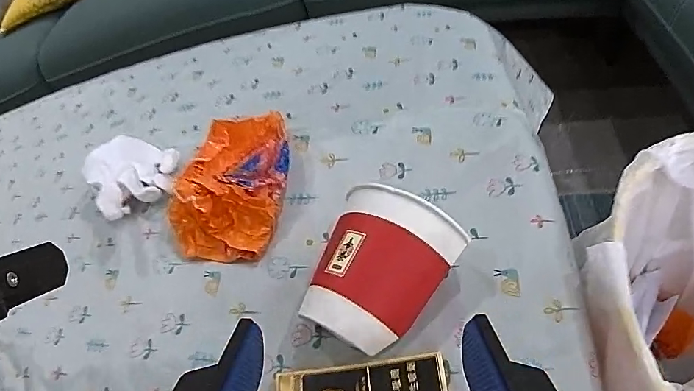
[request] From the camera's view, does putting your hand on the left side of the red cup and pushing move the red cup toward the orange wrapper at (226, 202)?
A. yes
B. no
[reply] B
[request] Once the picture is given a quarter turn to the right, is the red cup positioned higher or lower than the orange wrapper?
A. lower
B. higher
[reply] A
